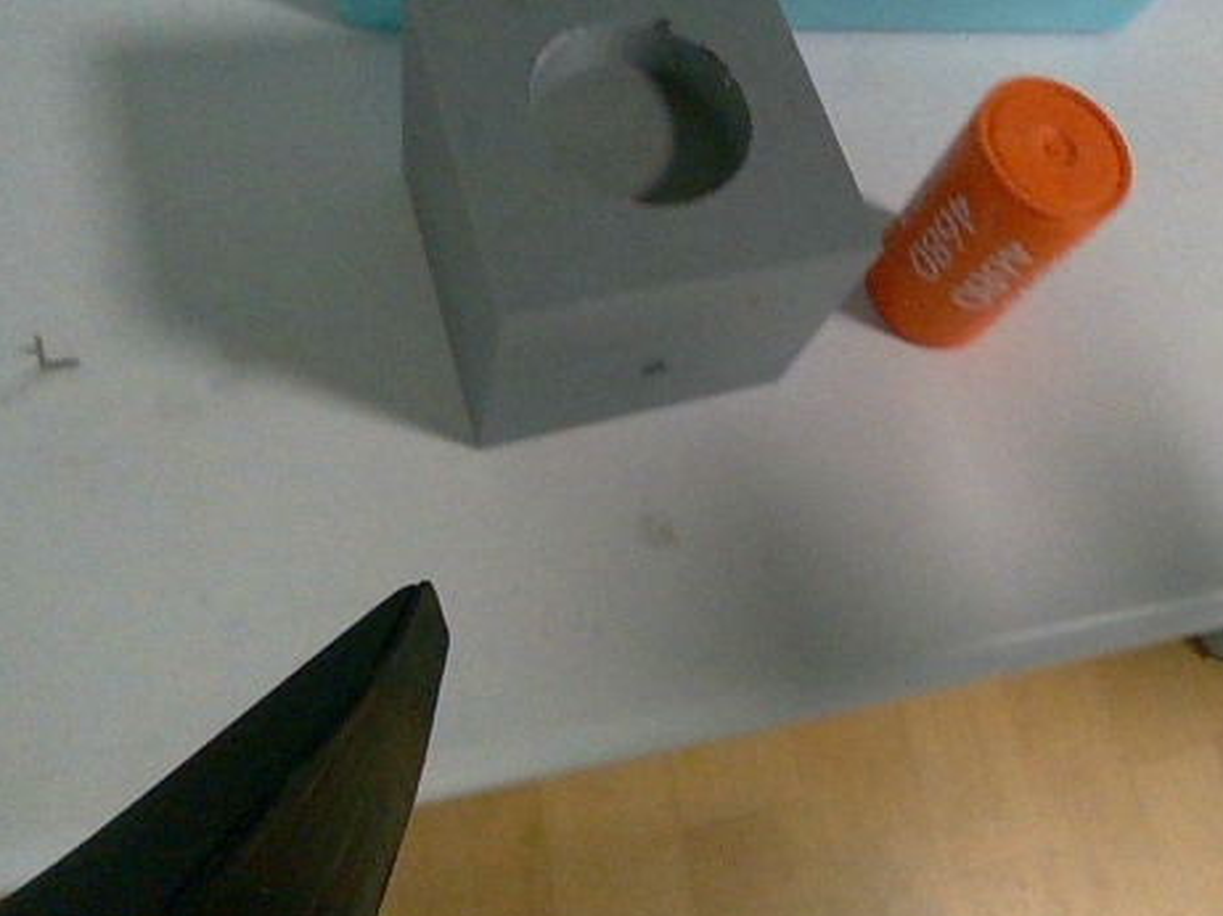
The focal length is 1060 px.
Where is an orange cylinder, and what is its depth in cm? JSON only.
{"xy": [1036, 170], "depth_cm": 26.3}
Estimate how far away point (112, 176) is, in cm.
27.8
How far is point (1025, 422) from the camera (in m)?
0.330
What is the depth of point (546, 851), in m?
0.899
